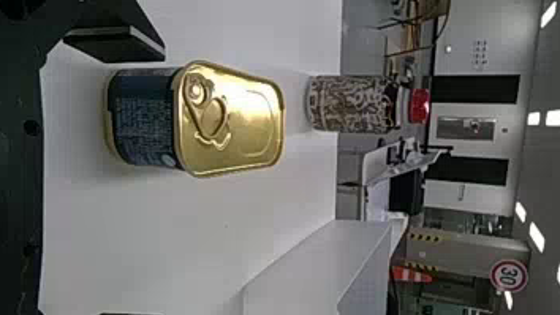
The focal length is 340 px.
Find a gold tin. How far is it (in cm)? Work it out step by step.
Location: (230, 119)
Opposite edges: (105, 118), (283, 118)
Size in the image = 283 - 105 = 178 px
Actual size ~ 10.8 cm
Depth = focal length * actual size / size in the image = 340 * 10.8 / 178 = 20.6 cm
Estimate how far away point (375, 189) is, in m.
1.240
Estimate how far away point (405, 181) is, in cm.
143.1
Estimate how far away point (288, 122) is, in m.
0.357
